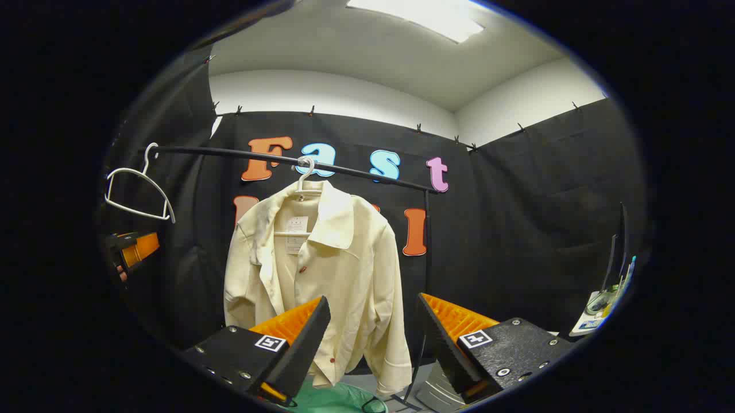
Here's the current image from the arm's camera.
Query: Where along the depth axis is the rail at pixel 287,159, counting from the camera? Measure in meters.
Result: 0.398 m
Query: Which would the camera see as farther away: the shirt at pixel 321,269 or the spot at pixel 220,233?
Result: The spot at pixel 220,233
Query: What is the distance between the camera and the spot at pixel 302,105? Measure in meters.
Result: 1.426 m
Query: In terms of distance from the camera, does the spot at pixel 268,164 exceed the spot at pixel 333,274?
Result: Yes
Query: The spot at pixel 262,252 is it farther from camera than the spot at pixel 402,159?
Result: No
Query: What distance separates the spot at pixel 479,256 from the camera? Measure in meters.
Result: 1.198 m
